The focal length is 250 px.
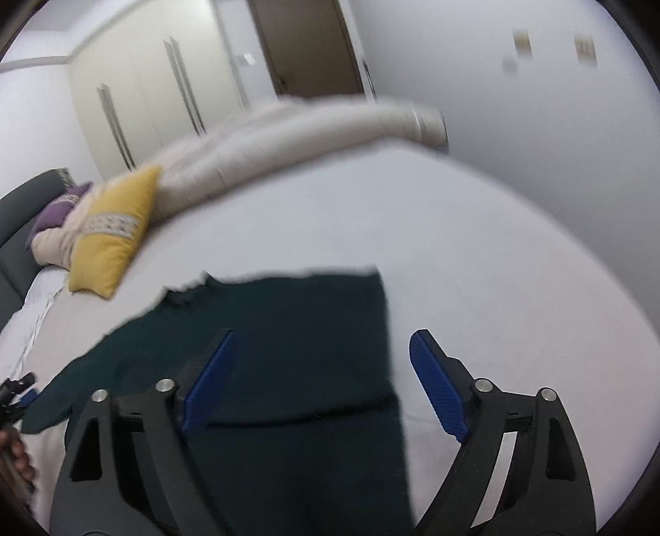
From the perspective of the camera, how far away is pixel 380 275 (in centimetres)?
28.9

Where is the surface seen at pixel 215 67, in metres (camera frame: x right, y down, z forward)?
(-0.957, -1.751, 1.565)

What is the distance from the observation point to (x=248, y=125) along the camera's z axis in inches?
33.73

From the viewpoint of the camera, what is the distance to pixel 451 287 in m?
0.241

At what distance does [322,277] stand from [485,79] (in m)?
1.263

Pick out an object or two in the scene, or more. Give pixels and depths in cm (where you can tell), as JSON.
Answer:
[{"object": "white wardrobe", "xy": [157, 87], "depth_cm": 149.5}, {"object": "sweater", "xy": [289, 338], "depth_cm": 24.2}, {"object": "purple cushion", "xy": [58, 210]}]

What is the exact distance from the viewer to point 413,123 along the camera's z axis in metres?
0.607

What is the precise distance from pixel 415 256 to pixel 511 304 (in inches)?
5.13

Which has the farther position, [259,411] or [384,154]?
[384,154]

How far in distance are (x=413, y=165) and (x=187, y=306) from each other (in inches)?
20.09

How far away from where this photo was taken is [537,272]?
206 mm

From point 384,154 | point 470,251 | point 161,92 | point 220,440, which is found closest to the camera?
point 220,440

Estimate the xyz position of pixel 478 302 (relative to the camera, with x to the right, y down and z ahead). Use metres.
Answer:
(0.151, 0.036, 0.214)

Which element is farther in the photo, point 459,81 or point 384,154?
point 459,81

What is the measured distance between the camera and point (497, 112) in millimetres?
821

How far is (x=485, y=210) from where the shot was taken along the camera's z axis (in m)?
0.314

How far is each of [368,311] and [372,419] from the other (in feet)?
0.371

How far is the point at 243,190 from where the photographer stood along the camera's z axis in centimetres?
67.2
